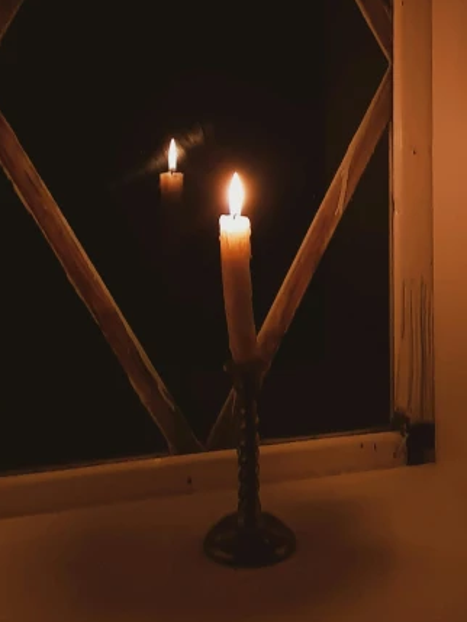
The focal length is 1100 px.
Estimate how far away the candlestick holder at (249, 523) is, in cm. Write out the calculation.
Endpoints: (234, 364), (278, 564)
True size: about 17.5 cm
Size in pixels = sqrt((278 - 234)^2 + (564 - 364)^2) = 205 px
Distance from the camera = focal length * true size / size in pixels = 1100 * 17.5 / 205 = 93.9 cm
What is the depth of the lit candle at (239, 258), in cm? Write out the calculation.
Endpoints: (233, 173), (244, 364)
True size: about 15.4 cm
Size in pixels = sqrt((244 - 233)^2 + (364 - 173)^2) = 191 px
Distance from the camera = focal length * true size / size in pixels = 1100 * 15.4 / 191 = 88.7 cm
